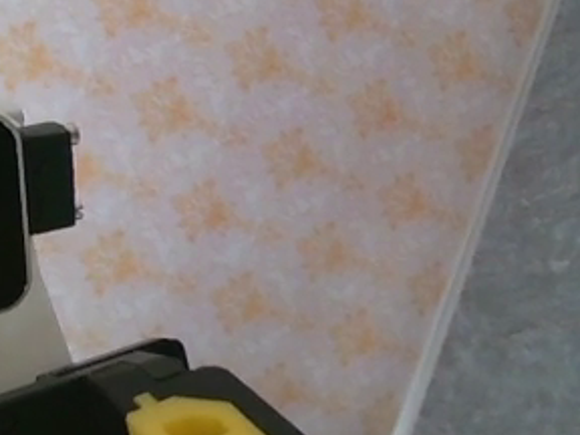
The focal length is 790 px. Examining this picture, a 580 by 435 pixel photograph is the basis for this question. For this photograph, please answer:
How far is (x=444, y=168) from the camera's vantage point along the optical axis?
0.78m

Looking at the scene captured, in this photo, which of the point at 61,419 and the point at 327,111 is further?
the point at 327,111

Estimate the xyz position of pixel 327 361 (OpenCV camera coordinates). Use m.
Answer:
(0.036, 0.141, 0.764)

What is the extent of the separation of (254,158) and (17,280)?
559 millimetres

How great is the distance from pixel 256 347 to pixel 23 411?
0.59 meters

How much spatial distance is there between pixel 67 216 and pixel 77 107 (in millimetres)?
522

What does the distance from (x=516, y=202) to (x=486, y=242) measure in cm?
4.5

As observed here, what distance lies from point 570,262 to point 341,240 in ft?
0.80

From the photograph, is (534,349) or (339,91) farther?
(339,91)

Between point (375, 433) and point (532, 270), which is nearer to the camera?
point (532, 270)

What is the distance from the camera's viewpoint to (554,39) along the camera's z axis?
0.68m

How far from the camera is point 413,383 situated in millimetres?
740

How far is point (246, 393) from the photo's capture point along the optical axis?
162 millimetres

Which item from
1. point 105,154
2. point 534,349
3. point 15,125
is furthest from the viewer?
point 105,154

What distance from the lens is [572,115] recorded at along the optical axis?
621mm

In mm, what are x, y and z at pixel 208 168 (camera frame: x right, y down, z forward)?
(-73, -44, 709)

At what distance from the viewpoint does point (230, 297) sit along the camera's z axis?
0.73 metres

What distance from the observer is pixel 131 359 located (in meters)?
0.18

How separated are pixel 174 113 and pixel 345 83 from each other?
163 millimetres

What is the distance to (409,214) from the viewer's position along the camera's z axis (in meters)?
0.77

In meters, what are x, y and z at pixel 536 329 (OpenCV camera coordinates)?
(0.182, 0.083, 0.579)

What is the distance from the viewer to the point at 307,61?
725 millimetres

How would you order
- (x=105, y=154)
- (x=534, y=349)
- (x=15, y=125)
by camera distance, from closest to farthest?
(x=15, y=125), (x=534, y=349), (x=105, y=154)
